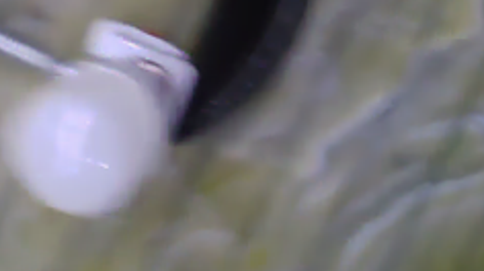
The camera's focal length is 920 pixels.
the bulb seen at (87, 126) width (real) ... 2 inches.
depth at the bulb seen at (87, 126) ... 13 inches.
